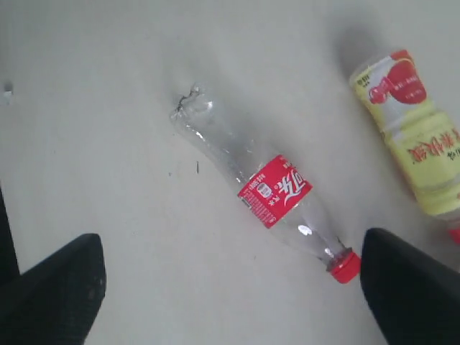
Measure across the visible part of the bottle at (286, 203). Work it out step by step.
Physical span ~ 26.5 cm
Edges: (182, 97), (356, 274)
Span in the image = sqrt((356 - 182)**2 + (274 - 97)**2) = 248 px
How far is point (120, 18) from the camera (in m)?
0.445
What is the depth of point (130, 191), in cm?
39.8
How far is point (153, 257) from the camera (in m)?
0.381
